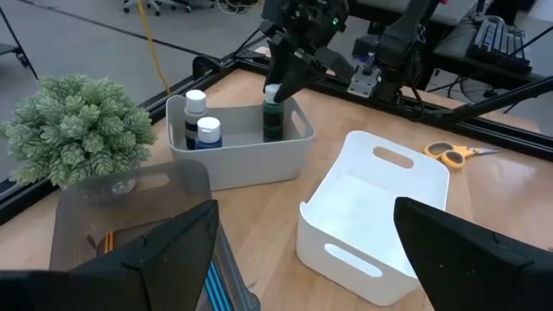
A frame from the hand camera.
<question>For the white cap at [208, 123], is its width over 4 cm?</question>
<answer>No.</answer>
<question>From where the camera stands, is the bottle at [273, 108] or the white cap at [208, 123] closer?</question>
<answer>The white cap.</answer>
